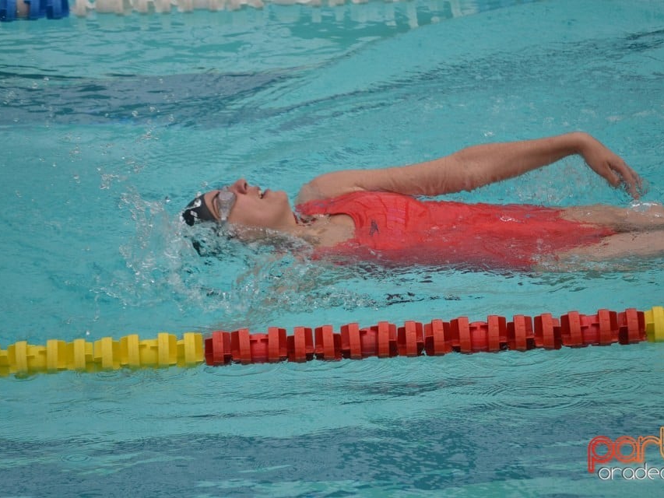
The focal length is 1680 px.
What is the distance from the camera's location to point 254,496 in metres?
4.60

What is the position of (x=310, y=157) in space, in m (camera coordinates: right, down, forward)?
(-0.11, -0.49, 8.99)

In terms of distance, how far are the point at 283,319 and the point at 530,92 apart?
369cm

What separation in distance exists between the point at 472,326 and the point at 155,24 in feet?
24.5

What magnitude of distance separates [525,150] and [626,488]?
248 centimetres

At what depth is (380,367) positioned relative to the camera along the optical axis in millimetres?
5683

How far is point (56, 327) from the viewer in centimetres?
662

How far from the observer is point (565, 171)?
7591 mm

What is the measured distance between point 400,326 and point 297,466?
5.15 ft

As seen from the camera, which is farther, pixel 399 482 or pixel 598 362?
pixel 598 362

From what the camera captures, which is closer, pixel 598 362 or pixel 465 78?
pixel 598 362

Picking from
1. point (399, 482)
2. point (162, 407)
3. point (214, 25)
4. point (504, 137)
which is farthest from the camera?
point (214, 25)

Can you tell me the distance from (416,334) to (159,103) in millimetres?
5034

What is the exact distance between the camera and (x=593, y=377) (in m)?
5.34

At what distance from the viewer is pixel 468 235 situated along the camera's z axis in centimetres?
623

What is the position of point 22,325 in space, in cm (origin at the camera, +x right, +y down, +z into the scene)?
(-123, 30, 666)

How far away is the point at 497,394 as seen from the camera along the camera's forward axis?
17.4 feet

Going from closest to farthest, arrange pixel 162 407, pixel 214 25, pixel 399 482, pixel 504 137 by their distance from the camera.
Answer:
pixel 399 482, pixel 162 407, pixel 504 137, pixel 214 25

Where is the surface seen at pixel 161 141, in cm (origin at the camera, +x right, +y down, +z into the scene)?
(-96, -61, 948)

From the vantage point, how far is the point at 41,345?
5.90m

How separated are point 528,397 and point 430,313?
125 centimetres

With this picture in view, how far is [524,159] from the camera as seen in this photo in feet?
21.8

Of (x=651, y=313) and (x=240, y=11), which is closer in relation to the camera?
(x=651, y=313)
